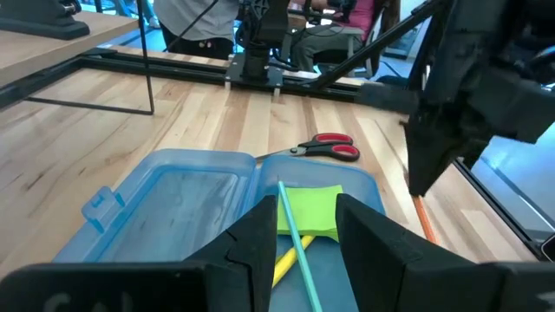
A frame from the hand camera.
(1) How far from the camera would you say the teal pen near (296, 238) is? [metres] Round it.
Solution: 0.27
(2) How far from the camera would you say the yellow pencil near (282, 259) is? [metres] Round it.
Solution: 0.26
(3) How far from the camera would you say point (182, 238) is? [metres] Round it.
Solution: 0.27
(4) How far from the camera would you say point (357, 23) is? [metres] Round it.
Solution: 1.81
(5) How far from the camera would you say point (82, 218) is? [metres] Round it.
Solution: 0.28
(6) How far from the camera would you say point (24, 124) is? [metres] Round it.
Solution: 0.39
